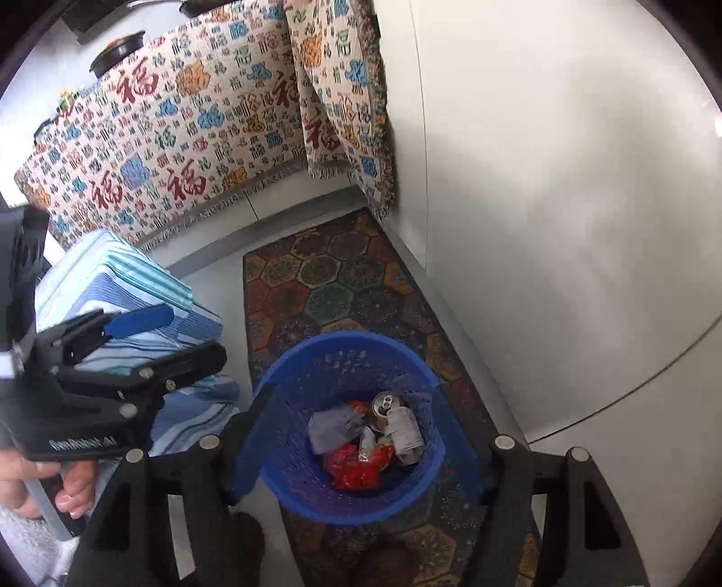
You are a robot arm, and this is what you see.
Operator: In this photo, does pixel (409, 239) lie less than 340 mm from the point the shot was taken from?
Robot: no
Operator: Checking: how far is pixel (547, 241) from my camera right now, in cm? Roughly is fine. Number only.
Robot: 22
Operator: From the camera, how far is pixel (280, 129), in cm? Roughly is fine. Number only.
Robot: 61
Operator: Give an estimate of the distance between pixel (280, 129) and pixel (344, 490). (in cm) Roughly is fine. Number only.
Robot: 84
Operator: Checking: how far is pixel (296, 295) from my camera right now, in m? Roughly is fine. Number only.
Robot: 0.74
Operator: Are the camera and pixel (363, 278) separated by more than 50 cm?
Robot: yes
